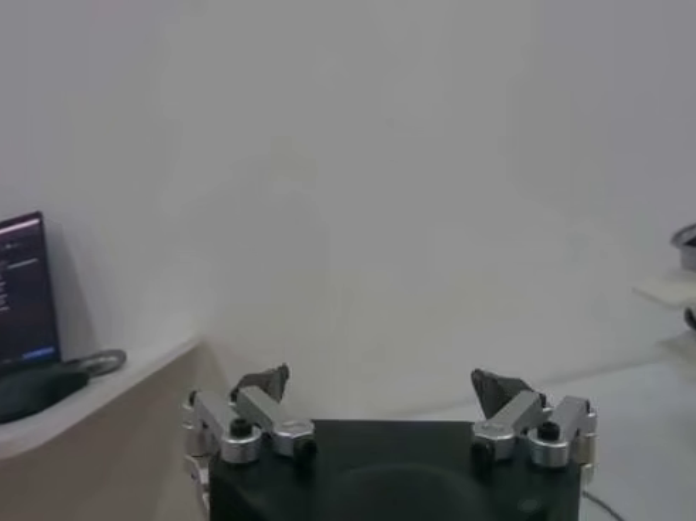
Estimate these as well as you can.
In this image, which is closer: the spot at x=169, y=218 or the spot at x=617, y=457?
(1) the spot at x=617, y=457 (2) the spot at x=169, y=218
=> (1) the spot at x=617, y=457
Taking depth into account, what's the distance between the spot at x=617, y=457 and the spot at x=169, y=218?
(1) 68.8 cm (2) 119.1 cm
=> (1) 68.8 cm
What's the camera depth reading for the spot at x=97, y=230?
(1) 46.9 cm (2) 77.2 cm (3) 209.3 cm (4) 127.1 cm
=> (2) 77.2 cm
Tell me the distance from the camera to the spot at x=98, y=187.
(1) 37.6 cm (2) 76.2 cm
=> (2) 76.2 cm
